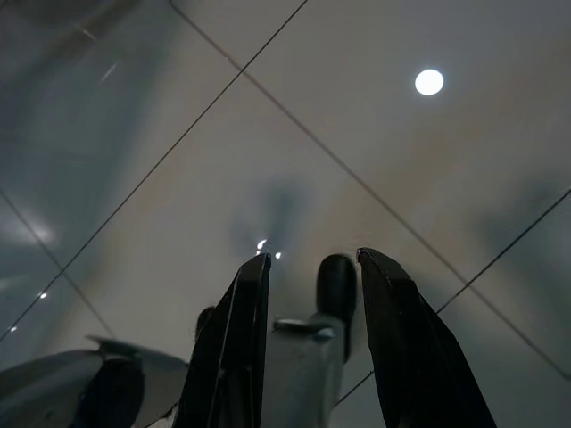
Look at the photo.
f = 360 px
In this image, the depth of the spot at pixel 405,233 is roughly 62.6 cm.
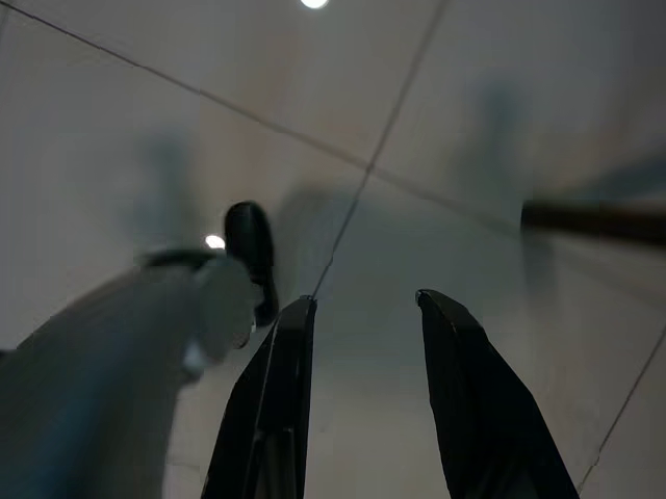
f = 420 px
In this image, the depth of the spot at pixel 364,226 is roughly 67.6 cm.
